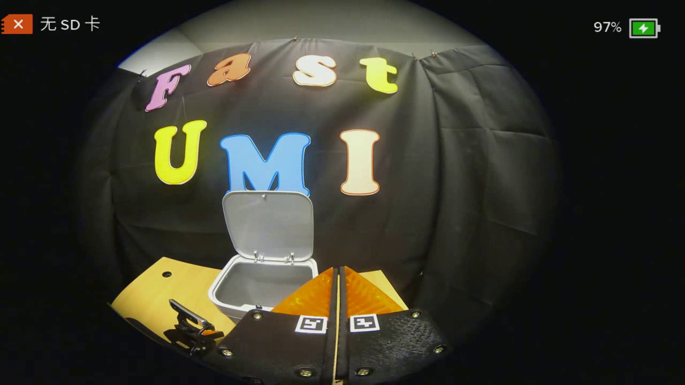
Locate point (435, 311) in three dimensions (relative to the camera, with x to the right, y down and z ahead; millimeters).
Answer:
(513, 703, 613)

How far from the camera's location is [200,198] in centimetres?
53.3

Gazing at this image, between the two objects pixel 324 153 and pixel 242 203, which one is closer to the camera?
pixel 242 203

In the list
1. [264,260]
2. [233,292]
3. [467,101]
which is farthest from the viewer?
[467,101]

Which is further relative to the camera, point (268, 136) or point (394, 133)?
point (394, 133)

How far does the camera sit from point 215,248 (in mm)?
590

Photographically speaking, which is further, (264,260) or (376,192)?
(376,192)

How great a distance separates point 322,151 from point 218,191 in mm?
457

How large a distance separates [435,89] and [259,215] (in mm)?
1026

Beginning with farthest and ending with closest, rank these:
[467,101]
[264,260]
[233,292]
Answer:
[467,101] > [264,260] > [233,292]

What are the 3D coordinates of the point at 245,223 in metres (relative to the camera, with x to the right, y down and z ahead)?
(-0.206, 0.066, 0.330)

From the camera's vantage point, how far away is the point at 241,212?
12.61 inches

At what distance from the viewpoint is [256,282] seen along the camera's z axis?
36.4 cm

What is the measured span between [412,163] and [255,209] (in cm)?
65.5

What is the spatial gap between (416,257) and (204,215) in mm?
1044

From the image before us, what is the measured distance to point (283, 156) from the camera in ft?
1.932

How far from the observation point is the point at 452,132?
62.2 centimetres

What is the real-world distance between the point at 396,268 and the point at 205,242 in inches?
37.51

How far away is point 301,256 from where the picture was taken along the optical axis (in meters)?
0.377

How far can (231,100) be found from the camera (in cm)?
47.4

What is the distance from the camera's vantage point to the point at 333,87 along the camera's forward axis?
563mm

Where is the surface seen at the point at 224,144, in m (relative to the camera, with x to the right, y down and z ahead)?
(-0.442, -0.228, 0.517)

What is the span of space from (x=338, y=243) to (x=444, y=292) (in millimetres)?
619
